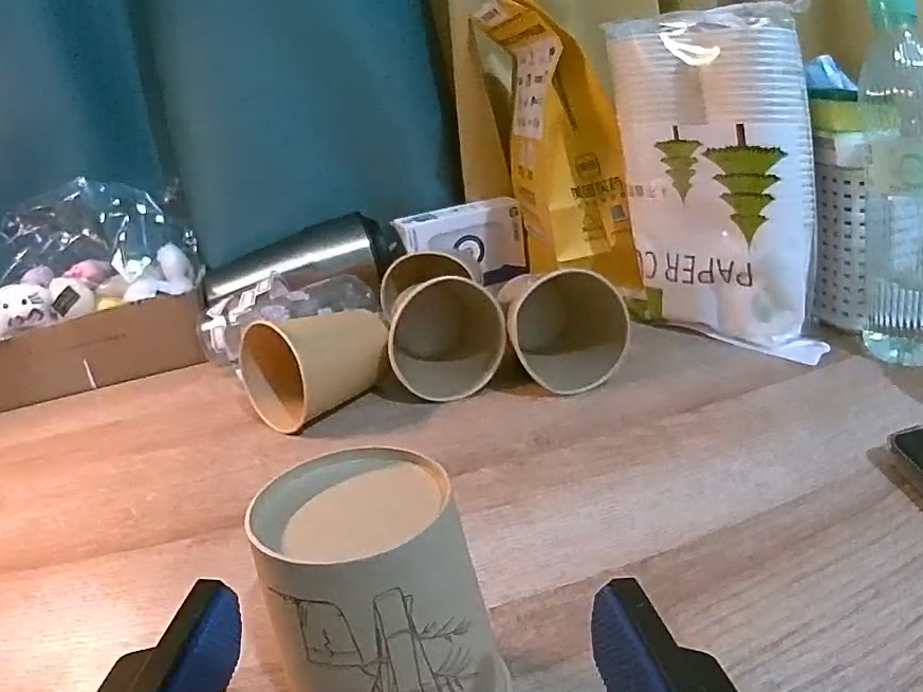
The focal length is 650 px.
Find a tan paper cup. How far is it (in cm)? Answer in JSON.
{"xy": [399, 680], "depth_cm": 15.4}
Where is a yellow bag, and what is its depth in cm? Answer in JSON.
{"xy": [562, 140], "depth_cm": 46.8}
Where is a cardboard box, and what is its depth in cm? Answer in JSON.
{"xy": [146, 337], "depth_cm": 51.5}
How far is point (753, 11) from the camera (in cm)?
30.8
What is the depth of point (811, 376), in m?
0.34
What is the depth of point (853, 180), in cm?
32.4
